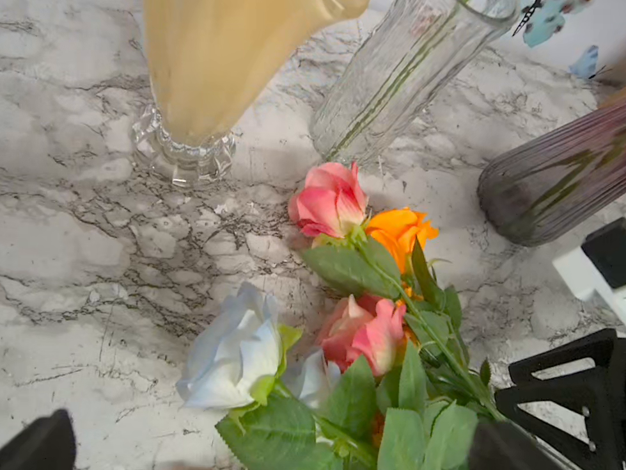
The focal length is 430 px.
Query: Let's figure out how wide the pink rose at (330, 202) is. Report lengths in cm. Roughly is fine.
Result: 6 cm
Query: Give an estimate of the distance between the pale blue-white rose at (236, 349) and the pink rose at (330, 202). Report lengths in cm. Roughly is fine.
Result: 14 cm
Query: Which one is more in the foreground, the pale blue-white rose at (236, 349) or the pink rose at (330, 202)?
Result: the pale blue-white rose
